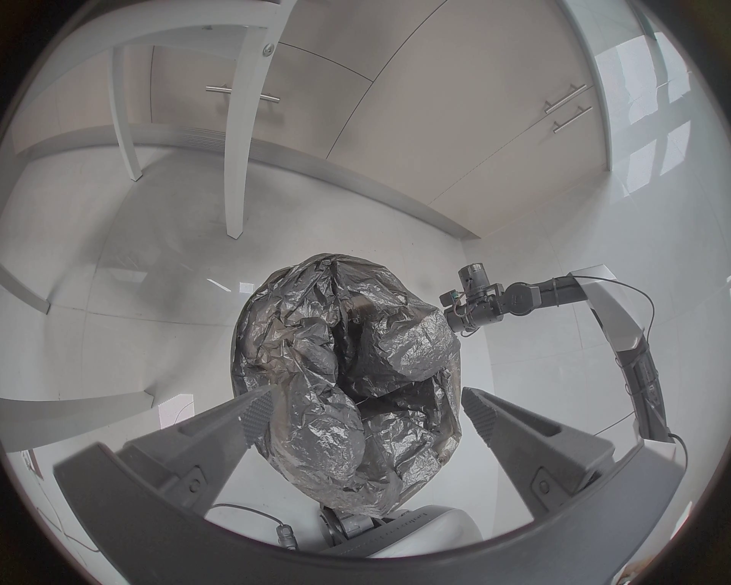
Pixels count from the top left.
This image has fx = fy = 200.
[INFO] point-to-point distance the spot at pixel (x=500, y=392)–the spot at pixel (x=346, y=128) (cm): 108.2
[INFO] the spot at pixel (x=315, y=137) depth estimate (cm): 38.1
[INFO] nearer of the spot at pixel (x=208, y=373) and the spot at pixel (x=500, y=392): spot at pixel (x=208, y=373)
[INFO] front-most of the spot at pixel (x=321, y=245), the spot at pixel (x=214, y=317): spot at pixel (x=214, y=317)
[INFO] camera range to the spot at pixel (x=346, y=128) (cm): 36.9
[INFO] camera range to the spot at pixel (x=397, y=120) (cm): 35.7
